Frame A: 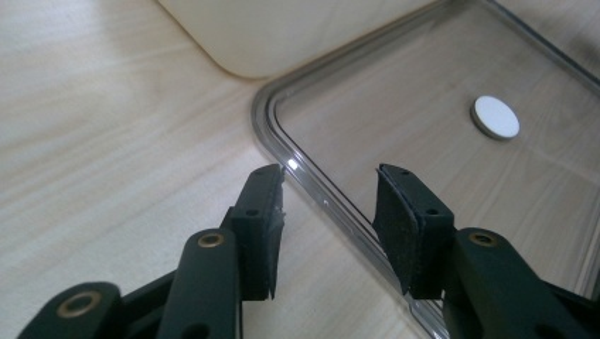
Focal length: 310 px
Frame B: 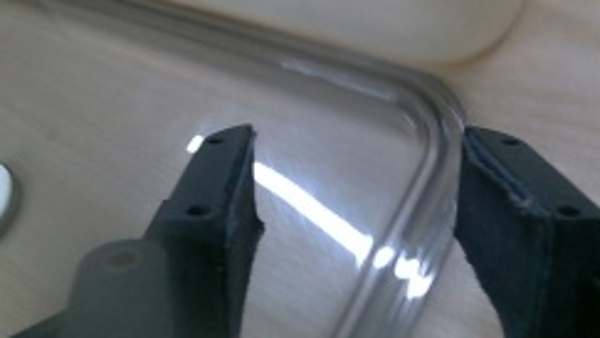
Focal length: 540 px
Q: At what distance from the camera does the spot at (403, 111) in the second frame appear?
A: around 16.2 cm
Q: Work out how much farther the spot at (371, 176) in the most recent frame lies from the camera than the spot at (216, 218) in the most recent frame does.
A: around 8.2 cm
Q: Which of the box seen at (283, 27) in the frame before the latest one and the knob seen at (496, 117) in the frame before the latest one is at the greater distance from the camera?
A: the knob
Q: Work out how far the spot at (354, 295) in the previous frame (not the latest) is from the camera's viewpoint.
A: around 13.2 cm
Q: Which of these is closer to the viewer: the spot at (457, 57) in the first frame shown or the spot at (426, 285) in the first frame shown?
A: the spot at (426, 285) in the first frame shown
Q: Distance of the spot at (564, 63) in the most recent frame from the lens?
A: around 15.4 cm
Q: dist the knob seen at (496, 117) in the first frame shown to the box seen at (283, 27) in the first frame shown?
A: around 16.0 cm
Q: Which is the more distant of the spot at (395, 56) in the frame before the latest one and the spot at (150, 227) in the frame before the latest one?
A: the spot at (395, 56) in the frame before the latest one
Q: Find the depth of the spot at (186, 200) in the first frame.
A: around 13.3 cm
